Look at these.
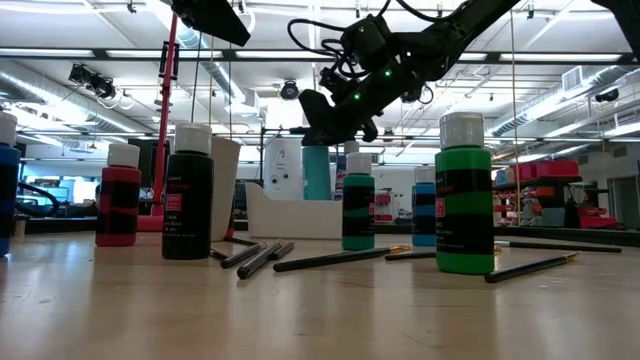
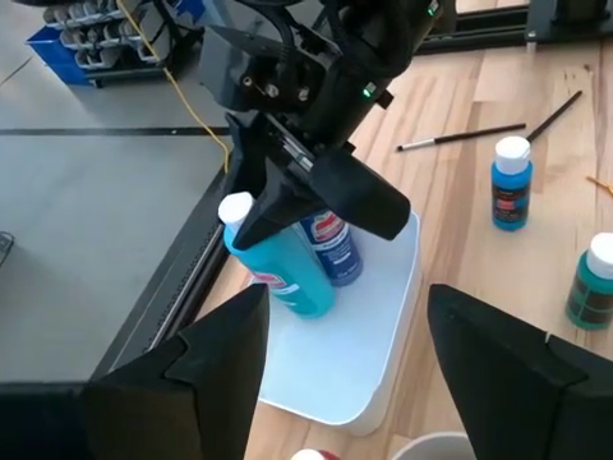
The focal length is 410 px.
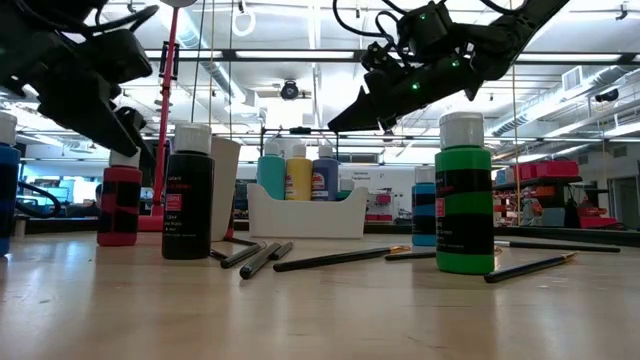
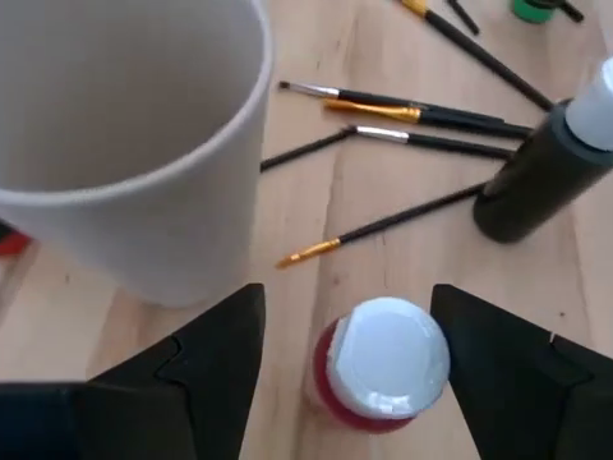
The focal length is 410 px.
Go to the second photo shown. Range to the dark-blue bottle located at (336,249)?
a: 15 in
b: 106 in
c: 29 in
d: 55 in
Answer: a
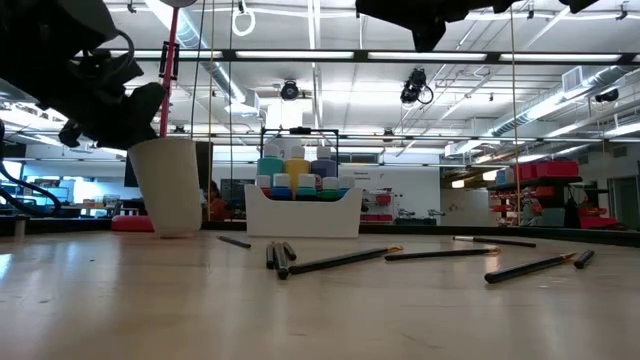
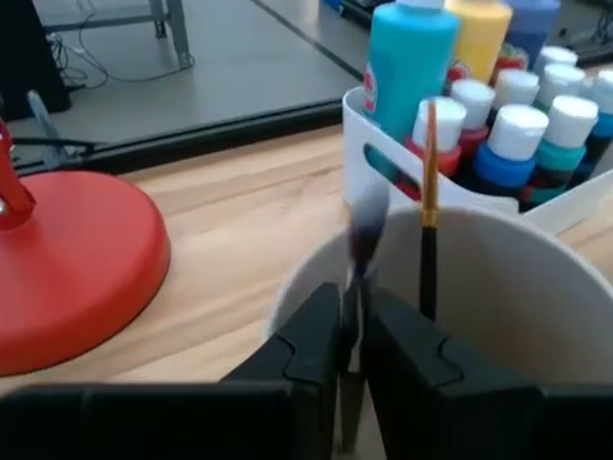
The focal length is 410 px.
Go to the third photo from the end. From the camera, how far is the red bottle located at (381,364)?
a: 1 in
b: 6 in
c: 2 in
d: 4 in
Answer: d
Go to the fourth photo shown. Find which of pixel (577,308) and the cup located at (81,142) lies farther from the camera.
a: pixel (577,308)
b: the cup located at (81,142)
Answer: a
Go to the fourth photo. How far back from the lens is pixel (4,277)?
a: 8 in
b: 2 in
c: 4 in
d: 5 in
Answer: a
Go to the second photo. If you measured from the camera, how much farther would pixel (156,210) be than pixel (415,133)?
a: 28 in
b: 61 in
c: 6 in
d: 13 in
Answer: b
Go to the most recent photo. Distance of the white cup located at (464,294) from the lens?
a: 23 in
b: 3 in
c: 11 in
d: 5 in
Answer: d
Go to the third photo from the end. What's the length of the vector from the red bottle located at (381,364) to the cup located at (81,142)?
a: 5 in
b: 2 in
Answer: a
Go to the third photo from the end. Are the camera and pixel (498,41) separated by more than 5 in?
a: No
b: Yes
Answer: b
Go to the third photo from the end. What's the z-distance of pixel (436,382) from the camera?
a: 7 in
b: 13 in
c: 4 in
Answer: c
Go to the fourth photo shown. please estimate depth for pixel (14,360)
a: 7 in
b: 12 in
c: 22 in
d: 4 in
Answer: a
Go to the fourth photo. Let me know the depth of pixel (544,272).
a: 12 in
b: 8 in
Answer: b
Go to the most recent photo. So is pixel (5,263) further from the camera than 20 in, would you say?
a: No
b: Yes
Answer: a
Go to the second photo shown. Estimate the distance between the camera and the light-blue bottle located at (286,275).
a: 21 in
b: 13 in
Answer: b
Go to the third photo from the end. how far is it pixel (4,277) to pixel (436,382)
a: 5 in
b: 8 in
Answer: b
